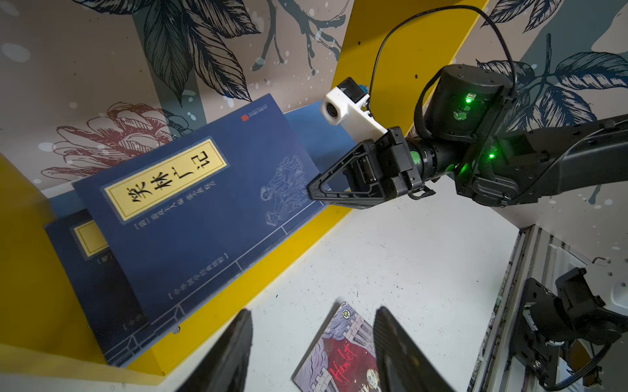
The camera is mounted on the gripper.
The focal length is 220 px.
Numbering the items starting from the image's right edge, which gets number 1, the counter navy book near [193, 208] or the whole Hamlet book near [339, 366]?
the whole Hamlet book
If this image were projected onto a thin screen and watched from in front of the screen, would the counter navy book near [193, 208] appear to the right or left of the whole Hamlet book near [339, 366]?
left
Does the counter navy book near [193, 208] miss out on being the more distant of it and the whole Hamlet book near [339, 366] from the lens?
yes
